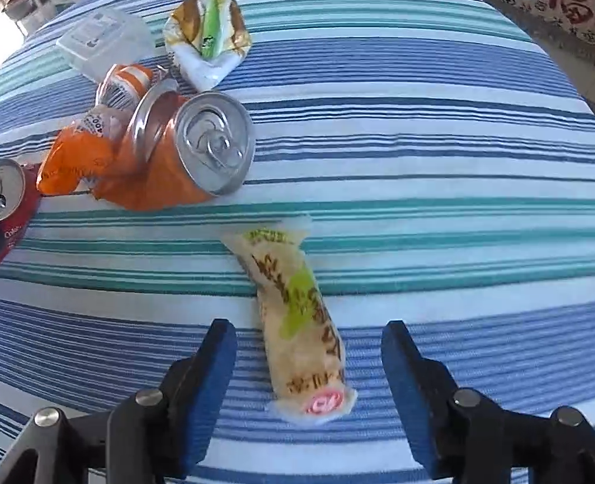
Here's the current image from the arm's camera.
Q: How far is the orange bag @ (79, 166) from me, looking through this camera? I need it in centimeters.
A: Approximately 15.7 centimeters.
Q: I'd like the distance from the camera to the spot at pixel (444, 410). I need it in centimeters.
A: Approximately 7.3 centimeters.
Q: From where this photo was taken, how far away is the dented orange drink can @ (190, 154)? I need it in centimeters.
A: Approximately 16.1 centimeters.
